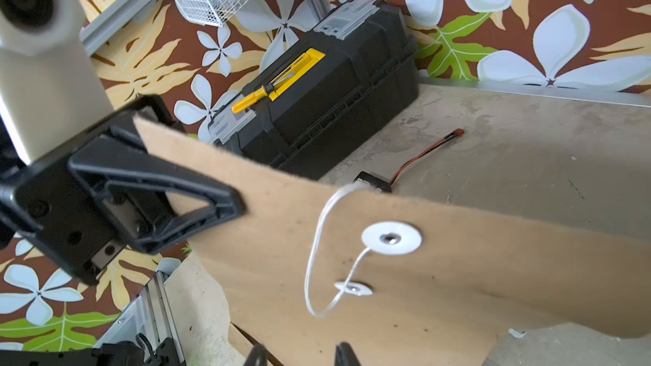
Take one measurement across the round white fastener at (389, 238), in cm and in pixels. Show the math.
Actual size ≈ 2.4 cm
Edges: (361, 238), (421, 238)
Apparent size = 421 - 361 = 60 px
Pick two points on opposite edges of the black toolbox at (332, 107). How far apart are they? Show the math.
Actual size ≈ 23.1 cm
Edges: (285, 52), (362, 142)
Apparent size = sqrt((362 - 285)^2 + (142 - 52)^2) = 118 px
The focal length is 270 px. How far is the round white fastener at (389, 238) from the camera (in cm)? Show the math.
Distance = focal length * actual size / apparent size = 270 * 2.4 / 60 = 10.8 cm
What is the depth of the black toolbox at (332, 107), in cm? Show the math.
Distance = focal length * actual size / apparent size = 270 * 23.1 / 118 = 52.9 cm
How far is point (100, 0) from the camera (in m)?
0.467
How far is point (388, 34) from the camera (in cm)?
46.1
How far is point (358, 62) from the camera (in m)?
0.467
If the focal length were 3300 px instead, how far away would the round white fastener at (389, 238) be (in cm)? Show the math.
Distance = focal length * actual size / apparent size = 3300 * 2.4 / 60 = 132.0 cm
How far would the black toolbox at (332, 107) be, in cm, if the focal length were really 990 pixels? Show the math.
Distance = focal length * actual size / apparent size = 990 * 23.1 / 118 = 193.8 cm
